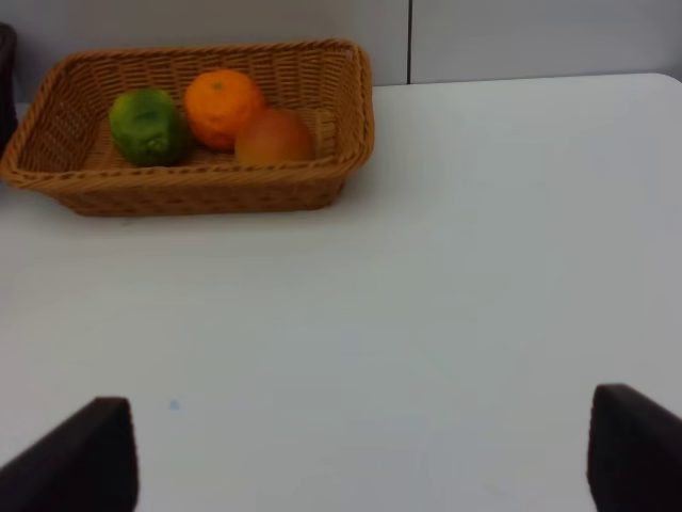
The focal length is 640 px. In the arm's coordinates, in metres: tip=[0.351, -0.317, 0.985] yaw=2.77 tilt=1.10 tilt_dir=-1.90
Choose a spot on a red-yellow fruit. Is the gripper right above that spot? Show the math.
Red-yellow fruit: at (273, 136)
Going straight down, the gripper lands: below the picture
Gap right in the picture: about -0.073 m
Gap up in the picture: about 0.360 m
Picture right, in the arm's axes = (cos(yaw), sin(yaw)) = (cos(2.77), sin(2.77)) = (-0.932, 0.363)
Picture up, in the arm's axes = (-sin(yaw), cos(yaw)) = (-0.363, -0.932)
Move = gap right * picture right + gap up * picture up = -0.073 * (-0.932, 0.363) + 0.360 * (-0.363, -0.932) = (-0.063, -0.362) m
Target = tip + move = (0.351, -0.317) + (-0.063, -0.362) = (0.288, -0.679) m
Distance to move = sqrt((-0.063)^2 + (-0.362)^2) = 0.367 m
Lined up (within 0.02 m)? 0.367 >= 0.02, so no
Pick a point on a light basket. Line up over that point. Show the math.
Light basket: at (192, 194)
Going straight down, the gripper lands: below the picture
Gap right in the picture: about -0.139 m
Gap up in the picture: about 0.321 m
Picture right, in the arm's axes = (cos(yaw), sin(yaw)) = (cos(2.77), sin(2.77)) = (-0.932, 0.363)
Picture up, in the arm's axes = (-sin(yaw), cos(yaw)) = (-0.363, -0.932)
Move = gap right * picture right + gap up * picture up = -0.139 * (-0.932, 0.363) + 0.321 * (-0.363, -0.932) = (0.013, -0.350) m
Target = tip + move = (0.351, -0.317) + (0.013, -0.350) = (0.364, -0.667) m
Distance to move = sqrt(0.013^2 + (-0.350)^2) = 0.350 m
Lined up to begin with (within 0.02 m)? 0.350 >= 0.02, so no
